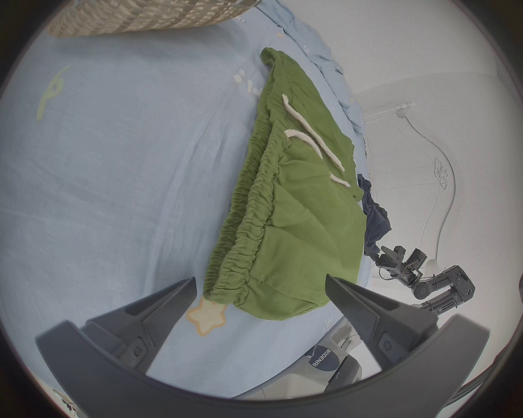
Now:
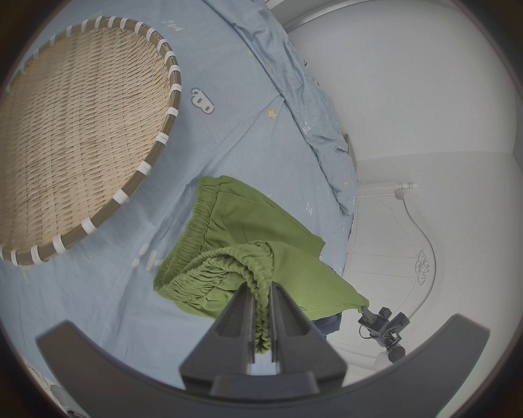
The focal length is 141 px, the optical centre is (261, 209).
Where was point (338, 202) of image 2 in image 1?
[350, 120]
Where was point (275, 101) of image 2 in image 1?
[278, 28]
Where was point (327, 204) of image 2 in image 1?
[342, 116]
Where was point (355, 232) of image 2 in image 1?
[370, 154]
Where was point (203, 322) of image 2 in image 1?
hidden
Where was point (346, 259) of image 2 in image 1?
[369, 180]
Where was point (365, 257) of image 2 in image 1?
[385, 174]
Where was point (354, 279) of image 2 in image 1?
[382, 196]
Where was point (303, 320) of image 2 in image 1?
on the gripper
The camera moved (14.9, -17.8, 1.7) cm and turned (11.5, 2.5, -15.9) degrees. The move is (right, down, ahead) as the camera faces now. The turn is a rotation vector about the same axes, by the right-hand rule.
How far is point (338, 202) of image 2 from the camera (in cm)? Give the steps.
In image 1: (350, 120)
Lens distortion: too large to triangulate
Depth ≈ 73.5 cm
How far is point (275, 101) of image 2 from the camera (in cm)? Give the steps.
In image 1: (278, 28)
Lens distortion: too large to triangulate
Depth ≈ 34.1 cm
